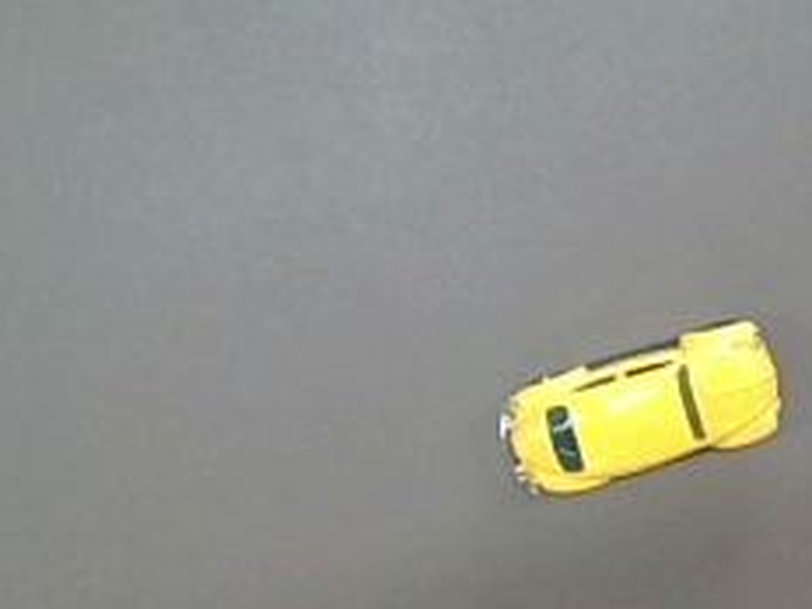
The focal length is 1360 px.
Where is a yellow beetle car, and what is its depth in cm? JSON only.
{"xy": [617, 414], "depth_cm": 51.5}
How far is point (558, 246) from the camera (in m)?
0.539
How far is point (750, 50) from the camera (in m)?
0.531
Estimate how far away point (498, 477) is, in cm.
55.1
